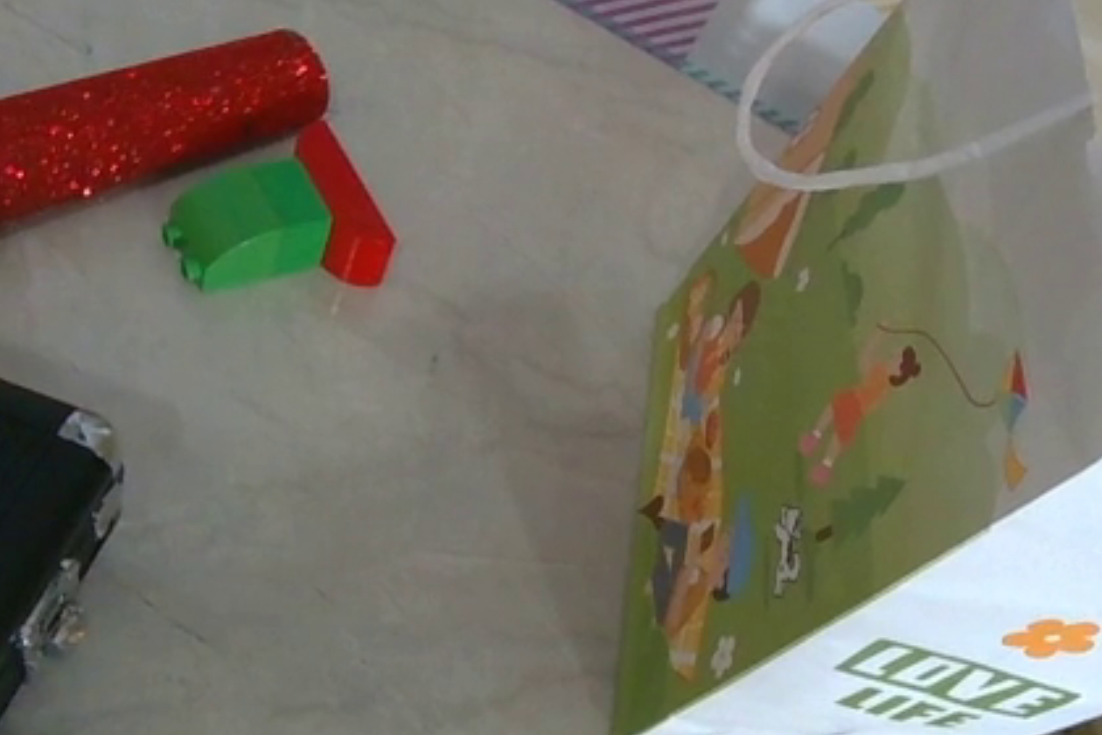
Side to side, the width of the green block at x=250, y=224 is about 5.8 cm.
